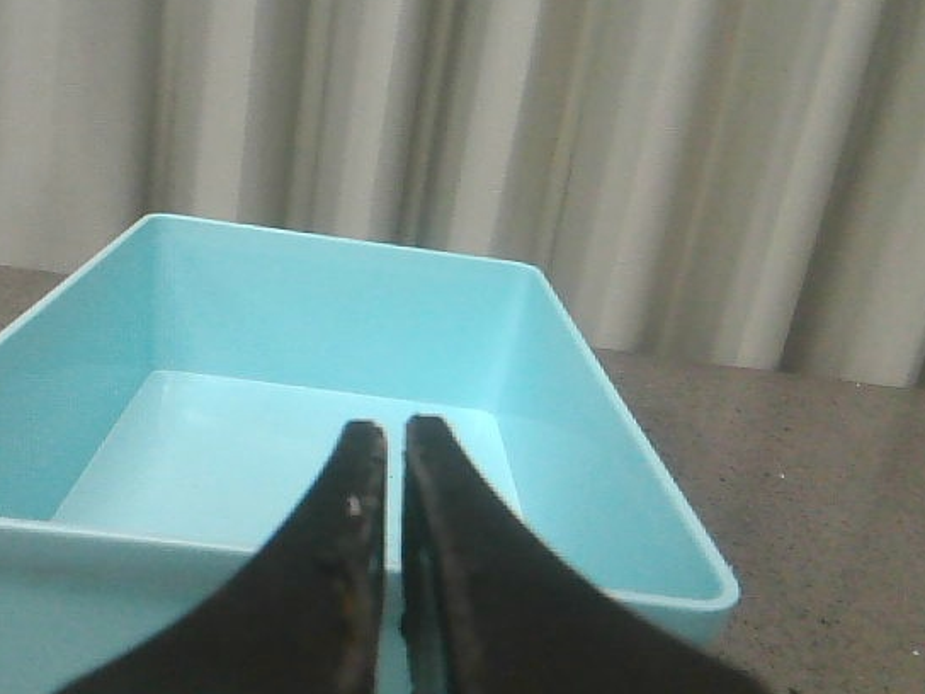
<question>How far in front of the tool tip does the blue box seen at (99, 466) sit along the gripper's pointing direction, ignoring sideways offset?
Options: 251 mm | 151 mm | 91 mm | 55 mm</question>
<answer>251 mm</answer>
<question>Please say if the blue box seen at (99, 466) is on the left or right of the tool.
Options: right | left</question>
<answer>left</answer>
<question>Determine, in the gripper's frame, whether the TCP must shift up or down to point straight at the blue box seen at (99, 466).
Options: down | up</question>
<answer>down</answer>
